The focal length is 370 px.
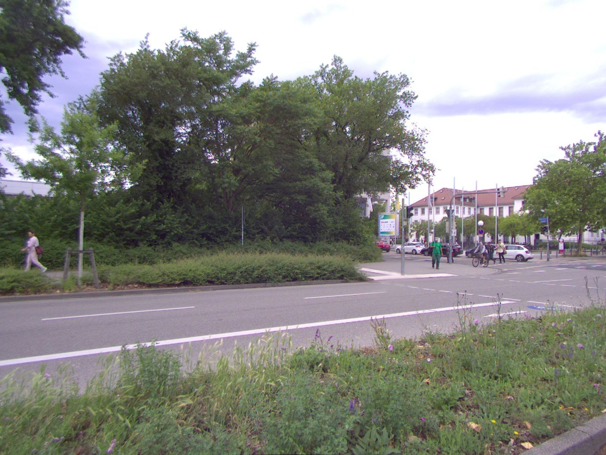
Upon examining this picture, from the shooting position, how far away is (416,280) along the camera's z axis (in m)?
14.1

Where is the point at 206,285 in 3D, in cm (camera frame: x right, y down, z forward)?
(-310, 178, 1187)

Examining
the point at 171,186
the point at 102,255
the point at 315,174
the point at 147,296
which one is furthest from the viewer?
the point at 315,174

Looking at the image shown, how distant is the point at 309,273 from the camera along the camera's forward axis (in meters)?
14.5

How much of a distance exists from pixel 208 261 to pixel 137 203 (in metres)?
7.99

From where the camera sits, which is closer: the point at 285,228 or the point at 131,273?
the point at 131,273

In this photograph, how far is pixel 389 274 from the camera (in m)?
16.7

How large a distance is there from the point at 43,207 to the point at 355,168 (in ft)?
75.1

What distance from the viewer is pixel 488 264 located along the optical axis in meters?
25.5

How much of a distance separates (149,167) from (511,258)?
94.1ft

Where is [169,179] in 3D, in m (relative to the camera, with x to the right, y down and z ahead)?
(-7.31, -2.50, 20.27)

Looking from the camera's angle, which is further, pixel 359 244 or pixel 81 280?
pixel 359 244

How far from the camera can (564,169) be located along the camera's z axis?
40.2 metres

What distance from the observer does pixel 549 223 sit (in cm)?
4339

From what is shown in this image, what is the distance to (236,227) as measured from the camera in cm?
2101

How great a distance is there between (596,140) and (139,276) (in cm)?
4915

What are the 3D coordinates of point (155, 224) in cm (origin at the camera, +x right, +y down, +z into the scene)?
(-728, -15, 1827)

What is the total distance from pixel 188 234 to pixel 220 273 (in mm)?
8087

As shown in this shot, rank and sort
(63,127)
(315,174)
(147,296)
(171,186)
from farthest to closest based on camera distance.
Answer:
(315,174)
(171,186)
(63,127)
(147,296)

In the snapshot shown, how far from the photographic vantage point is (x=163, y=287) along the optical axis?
11.2 m

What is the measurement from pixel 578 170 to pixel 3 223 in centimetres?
4738

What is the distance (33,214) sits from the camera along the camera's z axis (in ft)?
51.5
